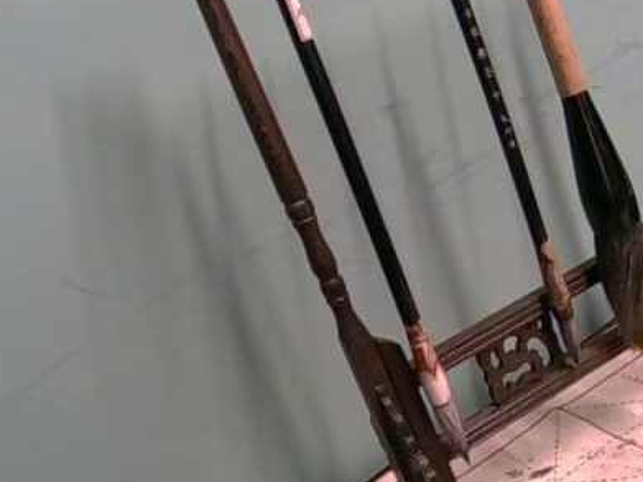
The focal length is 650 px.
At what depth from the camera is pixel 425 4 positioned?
1.774 ft

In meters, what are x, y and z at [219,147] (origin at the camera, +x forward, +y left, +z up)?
(0.511, 0.080, 0.074)

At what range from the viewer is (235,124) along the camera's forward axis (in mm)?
512

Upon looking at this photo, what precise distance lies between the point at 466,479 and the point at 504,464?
32mm

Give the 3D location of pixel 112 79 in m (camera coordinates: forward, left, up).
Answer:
(0.482, 0.156, 0.121)

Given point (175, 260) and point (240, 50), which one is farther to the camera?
point (175, 260)

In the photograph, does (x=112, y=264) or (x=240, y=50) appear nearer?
(x=240, y=50)

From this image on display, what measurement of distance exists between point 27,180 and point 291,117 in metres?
0.204

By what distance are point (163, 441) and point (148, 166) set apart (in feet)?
0.722

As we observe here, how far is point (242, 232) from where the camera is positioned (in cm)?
52.3

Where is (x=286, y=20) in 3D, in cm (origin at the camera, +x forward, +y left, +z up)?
(36.4, 2.0, 12.4)

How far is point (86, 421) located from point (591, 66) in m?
0.539

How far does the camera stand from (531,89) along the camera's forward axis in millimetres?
584

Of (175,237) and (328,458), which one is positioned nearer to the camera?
(175,237)

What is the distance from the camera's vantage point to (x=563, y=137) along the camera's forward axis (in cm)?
59.6

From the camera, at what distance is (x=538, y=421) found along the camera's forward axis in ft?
1.744

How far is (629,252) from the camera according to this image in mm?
420

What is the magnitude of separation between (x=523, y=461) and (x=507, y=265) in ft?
0.583

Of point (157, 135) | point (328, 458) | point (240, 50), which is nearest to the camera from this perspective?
point (240, 50)

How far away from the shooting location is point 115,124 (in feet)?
1.596

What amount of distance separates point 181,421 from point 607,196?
1.187 feet

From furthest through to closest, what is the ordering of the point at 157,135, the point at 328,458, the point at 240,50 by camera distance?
the point at 328,458 → the point at 157,135 → the point at 240,50

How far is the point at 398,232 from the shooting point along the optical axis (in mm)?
557
